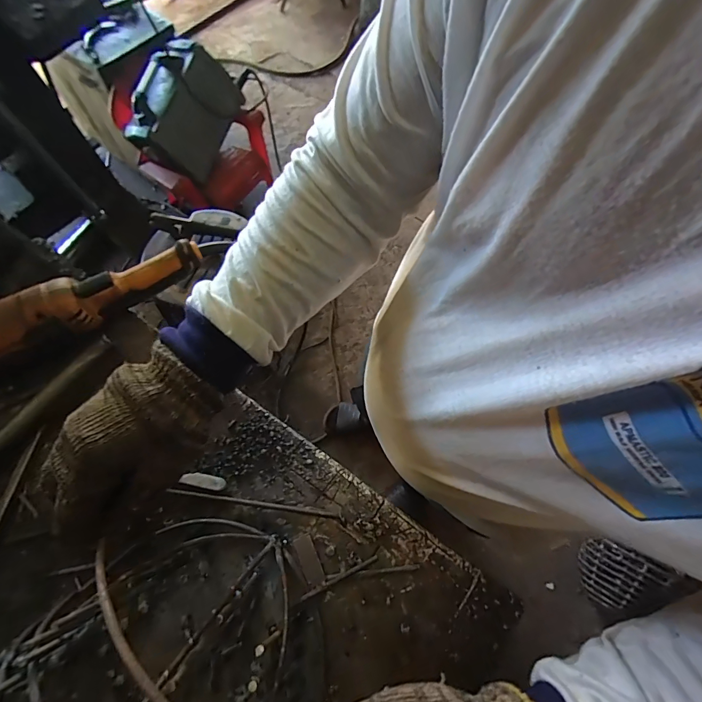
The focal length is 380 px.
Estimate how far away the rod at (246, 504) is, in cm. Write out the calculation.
Edges: (168, 490), (342, 517)
Physical size ≈ 16.9 cm
Size in the image = sqrt((342 - 168)^2 + (517 - 490)^2) = 176 px
Depth = focal length * physical size / size in the image = 380 * 16.9 / 176 = 36.5 cm
